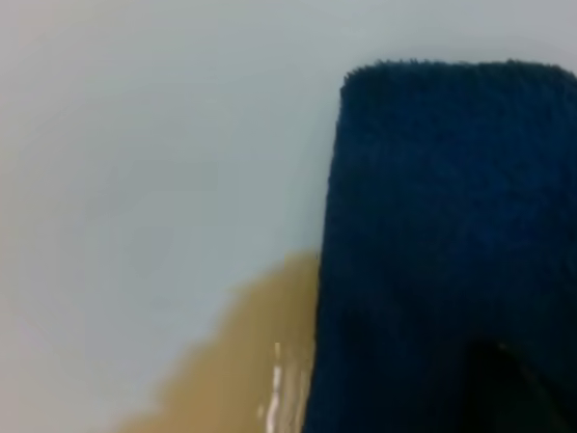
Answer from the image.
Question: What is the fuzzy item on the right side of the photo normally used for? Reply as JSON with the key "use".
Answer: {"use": "wiping or drying surfaces"}

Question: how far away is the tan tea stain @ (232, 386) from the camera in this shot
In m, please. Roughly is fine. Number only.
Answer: 0.13

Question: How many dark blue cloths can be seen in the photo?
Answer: There is one dark blue cloth.

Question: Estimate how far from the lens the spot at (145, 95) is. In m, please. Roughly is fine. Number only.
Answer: 0.14

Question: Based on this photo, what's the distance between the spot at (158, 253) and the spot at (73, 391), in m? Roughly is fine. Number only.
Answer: 0.03

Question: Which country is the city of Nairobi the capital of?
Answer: Kenya

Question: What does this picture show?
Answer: A blurry close-up shows a dark blue fuzzy cloth on a pale surface, next to a tan, wet-looking patch with shiny reflections.

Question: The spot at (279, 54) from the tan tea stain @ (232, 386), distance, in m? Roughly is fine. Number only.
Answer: 0.07

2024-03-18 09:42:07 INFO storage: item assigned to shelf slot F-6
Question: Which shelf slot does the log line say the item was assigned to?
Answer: The item was assigned to shelf slot F-6.

